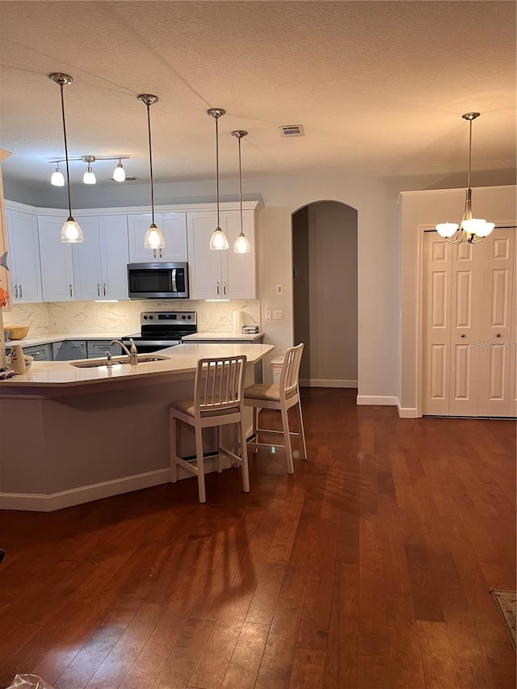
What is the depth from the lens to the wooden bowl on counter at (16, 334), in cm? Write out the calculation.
Opposite edges: (4, 333), (28, 332)
Actual span across the line of sight ~ 20.9 cm
Span in pixels = sqrt((28 - 4)**2 + (333 - 332)**2) = 24 px
Focal length ~ 540 px
Distance = focal length * actual span / span in pixels = 540 * 20.9 / 24 = 470.2 cm
